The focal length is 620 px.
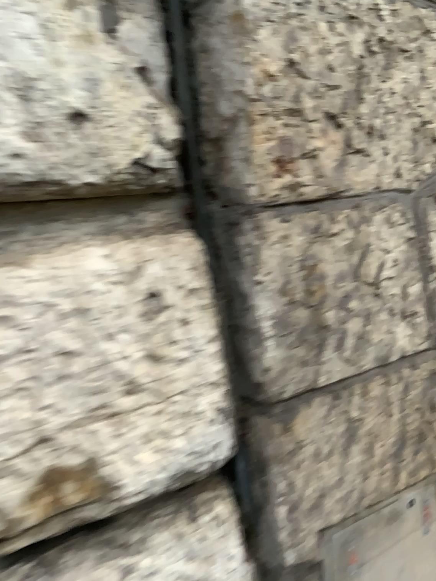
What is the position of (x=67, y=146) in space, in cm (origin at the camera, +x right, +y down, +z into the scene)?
(-20, -19, 81)

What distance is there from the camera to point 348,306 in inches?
40.4

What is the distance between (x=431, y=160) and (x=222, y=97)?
44cm

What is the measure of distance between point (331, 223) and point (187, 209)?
230mm

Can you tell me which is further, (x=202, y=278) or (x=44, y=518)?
(x=202, y=278)

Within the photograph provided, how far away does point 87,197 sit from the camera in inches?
35.0

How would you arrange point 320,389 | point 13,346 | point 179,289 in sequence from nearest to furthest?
point 13,346
point 179,289
point 320,389

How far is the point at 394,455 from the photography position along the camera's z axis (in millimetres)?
1135

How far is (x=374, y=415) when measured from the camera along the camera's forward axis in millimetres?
1094

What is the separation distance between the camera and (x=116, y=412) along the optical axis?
0.85m

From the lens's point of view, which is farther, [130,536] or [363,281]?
[363,281]

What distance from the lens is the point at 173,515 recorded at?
958 mm

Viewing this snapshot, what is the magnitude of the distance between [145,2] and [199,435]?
668 mm

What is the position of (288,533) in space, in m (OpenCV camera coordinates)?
(0.11, 0.39, 1.01)

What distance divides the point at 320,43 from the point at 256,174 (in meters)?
0.23

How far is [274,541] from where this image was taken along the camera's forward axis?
987mm

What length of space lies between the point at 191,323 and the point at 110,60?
394 mm

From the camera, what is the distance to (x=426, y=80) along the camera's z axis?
3.52 ft

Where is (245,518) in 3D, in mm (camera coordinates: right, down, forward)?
(45, 378, 1042)

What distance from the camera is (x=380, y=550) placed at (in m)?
1.14

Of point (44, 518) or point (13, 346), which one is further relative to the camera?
point (44, 518)

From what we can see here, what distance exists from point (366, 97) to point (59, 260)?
56 cm

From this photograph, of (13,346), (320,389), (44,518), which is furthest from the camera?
(320,389)
